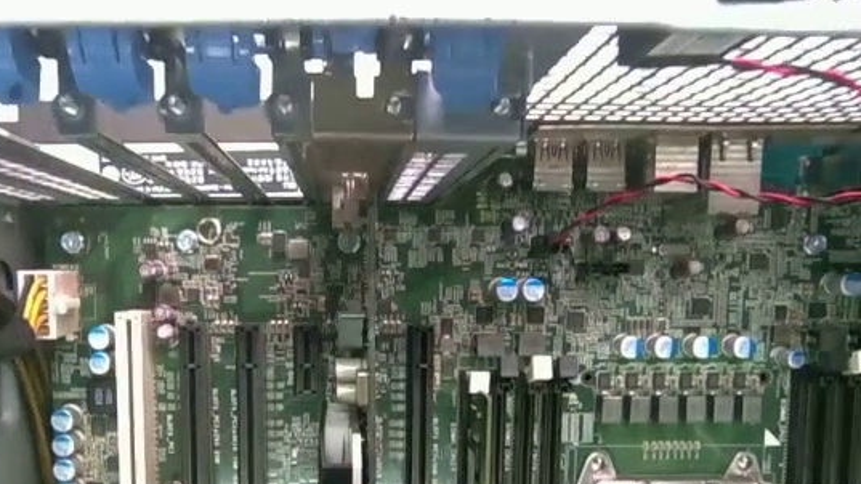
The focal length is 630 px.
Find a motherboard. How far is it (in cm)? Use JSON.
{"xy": [566, 404], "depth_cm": 23.3}
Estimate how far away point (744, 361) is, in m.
0.232
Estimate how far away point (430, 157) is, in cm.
13.9
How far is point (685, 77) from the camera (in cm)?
14.3
